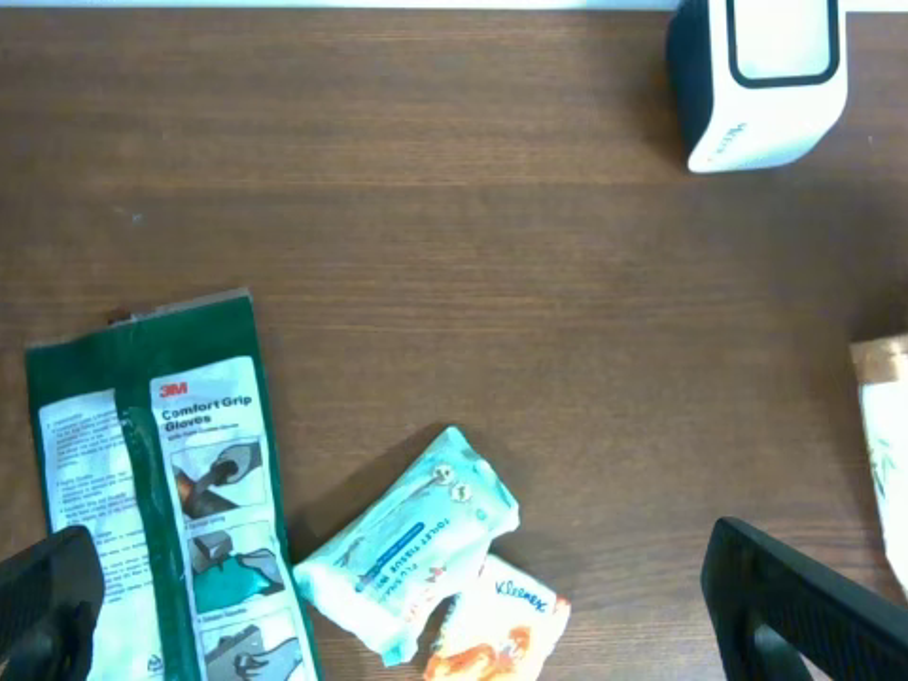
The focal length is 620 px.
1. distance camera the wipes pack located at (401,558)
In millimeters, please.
about 319 mm
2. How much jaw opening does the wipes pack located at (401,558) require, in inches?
about 2.4 in
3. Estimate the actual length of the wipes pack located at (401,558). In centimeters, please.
about 11.5 cm
